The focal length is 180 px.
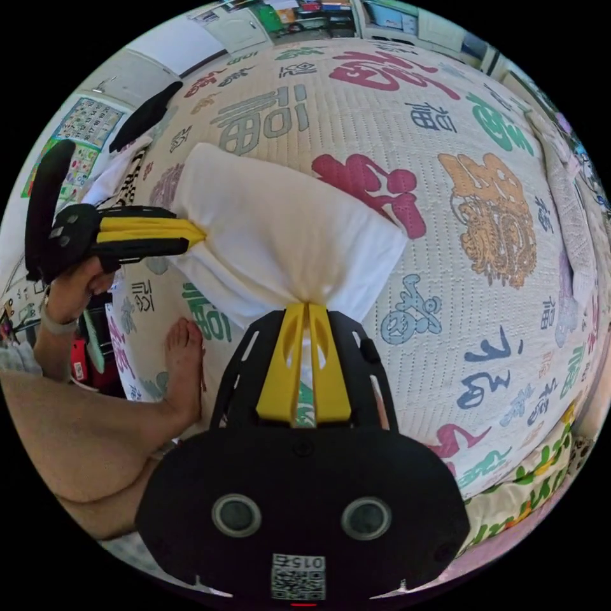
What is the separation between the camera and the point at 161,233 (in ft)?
0.432

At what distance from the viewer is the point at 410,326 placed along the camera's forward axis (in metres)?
0.159

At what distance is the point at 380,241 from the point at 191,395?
1.158 ft

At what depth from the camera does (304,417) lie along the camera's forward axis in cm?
20.1

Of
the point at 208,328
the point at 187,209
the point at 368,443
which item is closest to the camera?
the point at 368,443

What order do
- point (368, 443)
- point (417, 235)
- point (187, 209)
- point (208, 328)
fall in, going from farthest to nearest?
point (208, 328) > point (187, 209) > point (417, 235) > point (368, 443)

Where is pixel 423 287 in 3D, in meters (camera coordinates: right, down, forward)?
(0.113, -0.022, 0.150)

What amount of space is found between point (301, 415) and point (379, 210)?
0.248 m

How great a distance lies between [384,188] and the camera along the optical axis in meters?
0.145

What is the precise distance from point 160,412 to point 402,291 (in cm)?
39.7

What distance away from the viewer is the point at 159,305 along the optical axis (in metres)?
0.248

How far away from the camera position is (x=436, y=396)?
161 millimetres

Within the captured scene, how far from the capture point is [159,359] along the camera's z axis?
0.910 feet

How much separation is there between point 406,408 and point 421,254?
0.563 feet

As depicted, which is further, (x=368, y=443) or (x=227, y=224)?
(x=227, y=224)

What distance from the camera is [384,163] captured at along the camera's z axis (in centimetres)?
14.0

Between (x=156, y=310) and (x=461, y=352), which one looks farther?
(x=156, y=310)

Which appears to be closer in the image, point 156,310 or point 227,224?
point 227,224

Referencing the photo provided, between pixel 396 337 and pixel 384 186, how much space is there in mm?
153

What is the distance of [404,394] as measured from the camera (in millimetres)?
169

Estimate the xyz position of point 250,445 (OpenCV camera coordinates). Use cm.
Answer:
(-1.7, 4.1, 4.4)

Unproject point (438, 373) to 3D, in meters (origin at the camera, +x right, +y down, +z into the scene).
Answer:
(0.145, 0.070, 0.158)

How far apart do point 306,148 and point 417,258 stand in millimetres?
170
